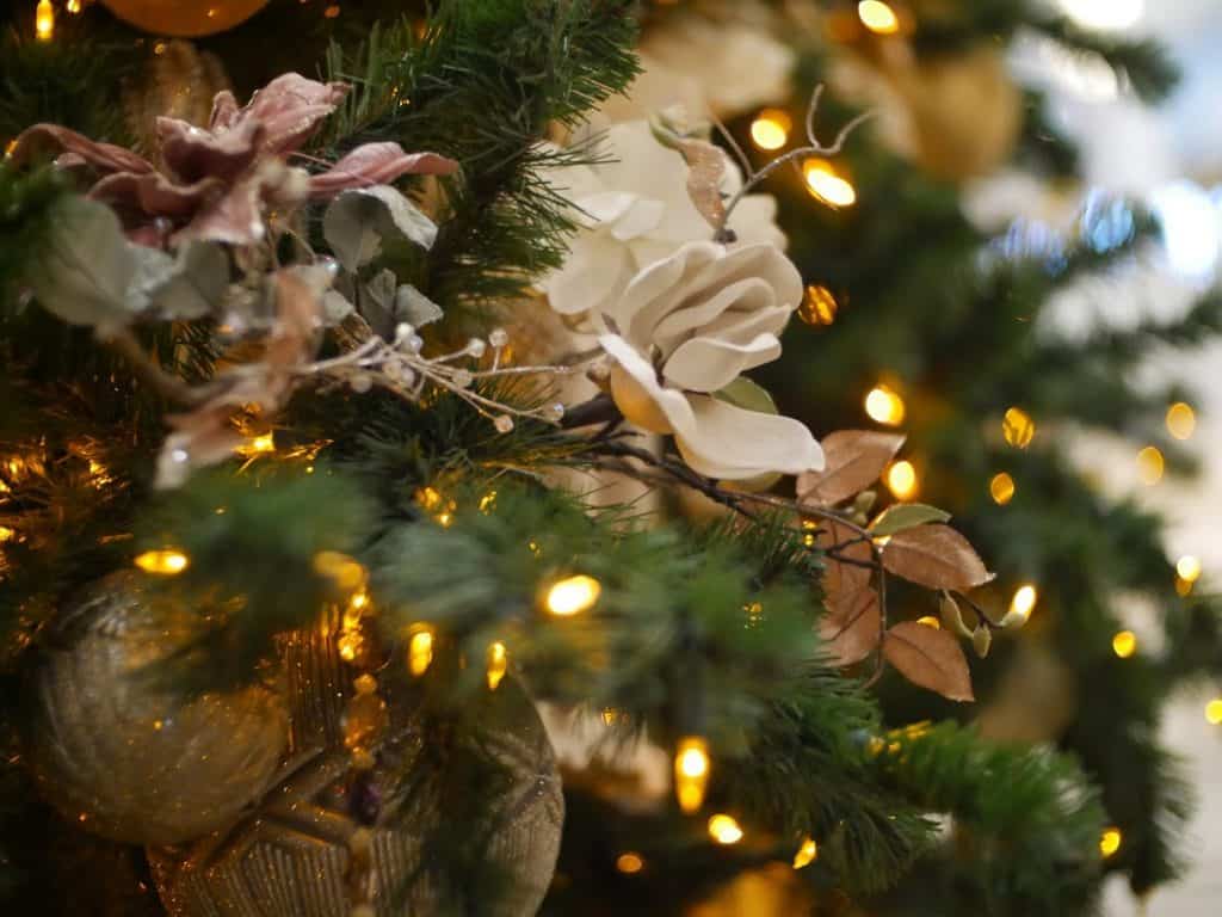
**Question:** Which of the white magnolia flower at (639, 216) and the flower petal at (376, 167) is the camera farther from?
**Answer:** white magnolia flower

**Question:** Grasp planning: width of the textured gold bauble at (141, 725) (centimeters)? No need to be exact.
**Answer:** 10

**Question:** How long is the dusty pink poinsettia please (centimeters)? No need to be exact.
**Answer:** 15

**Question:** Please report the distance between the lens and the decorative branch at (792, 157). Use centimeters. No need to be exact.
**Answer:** 81

